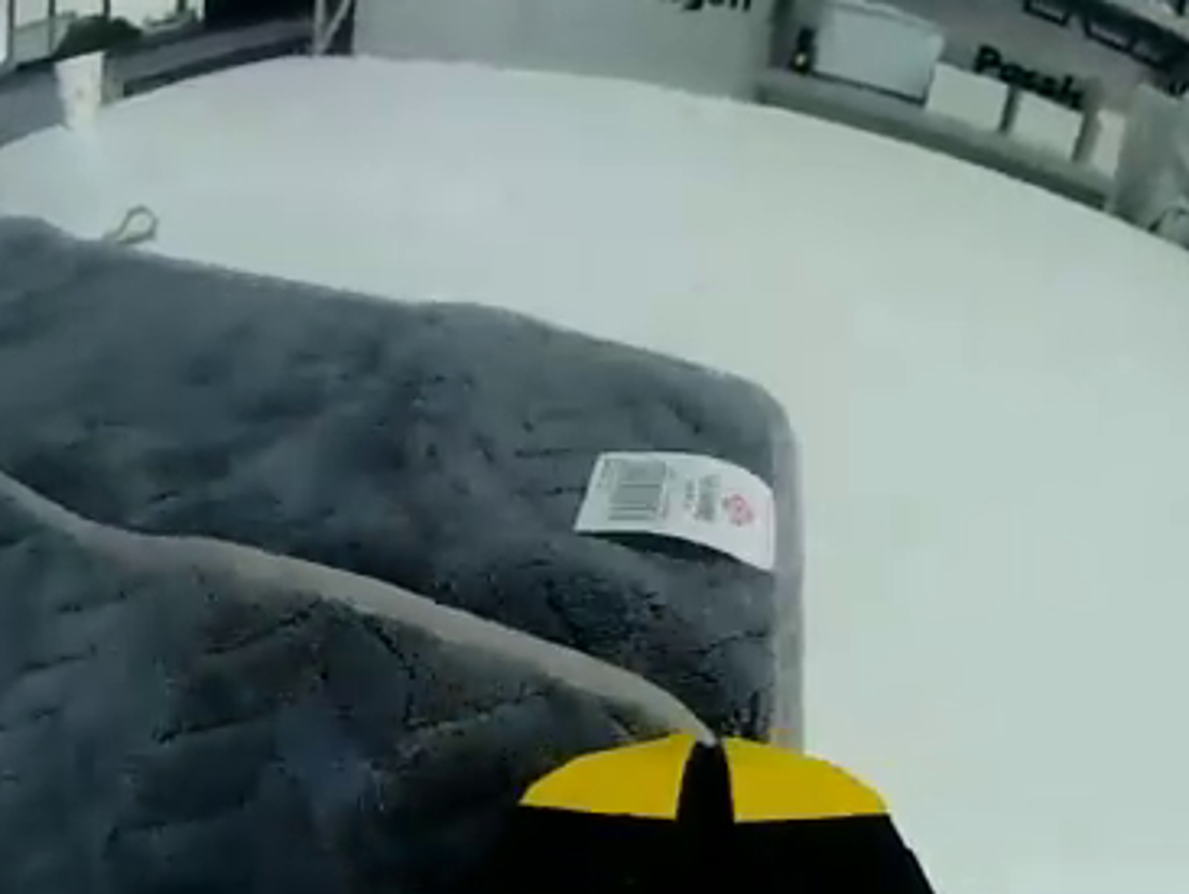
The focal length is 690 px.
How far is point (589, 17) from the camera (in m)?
2.263
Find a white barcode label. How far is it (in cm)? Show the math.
Position in the image: (680, 499)
Opposite edges: (590, 482), (775, 522)
Span in the image = √((775 − 590)² + (522 − 482)²) = 189 px
Physical span ≈ 4.9 cm
Depth = focal length × physical span / span in the image = 690 × 4.9 / 189 = 17.9 cm
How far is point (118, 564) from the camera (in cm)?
11.9
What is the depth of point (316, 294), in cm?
23.3
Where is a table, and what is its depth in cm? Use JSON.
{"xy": [1164, 564], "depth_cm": 19.4}
